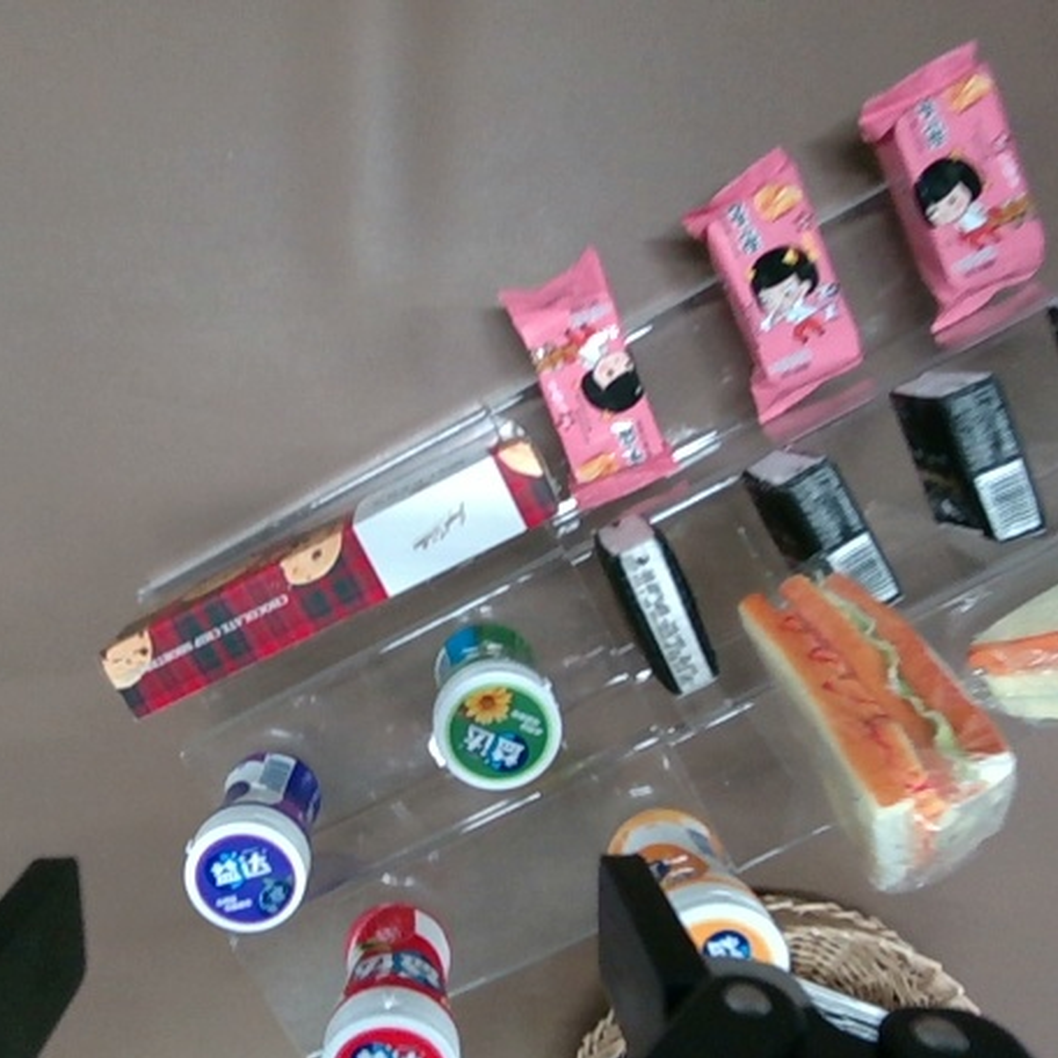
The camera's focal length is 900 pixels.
I'd like to know the width of the yogurt cups. Report lengths in m.
Answer:
0.052 m.
